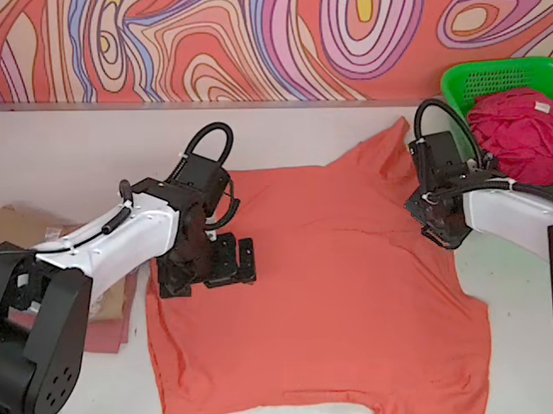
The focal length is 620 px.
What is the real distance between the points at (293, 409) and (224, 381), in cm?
10.4
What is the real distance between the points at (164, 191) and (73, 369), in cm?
23.2
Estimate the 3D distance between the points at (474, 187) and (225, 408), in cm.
44.7
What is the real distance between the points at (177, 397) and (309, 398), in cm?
18.2
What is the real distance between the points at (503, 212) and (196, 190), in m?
0.359
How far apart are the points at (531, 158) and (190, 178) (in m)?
0.633
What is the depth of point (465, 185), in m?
0.754
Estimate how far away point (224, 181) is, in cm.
81.9
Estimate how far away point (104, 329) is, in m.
0.913
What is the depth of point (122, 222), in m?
0.616
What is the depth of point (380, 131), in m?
1.211
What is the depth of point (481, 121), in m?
1.118
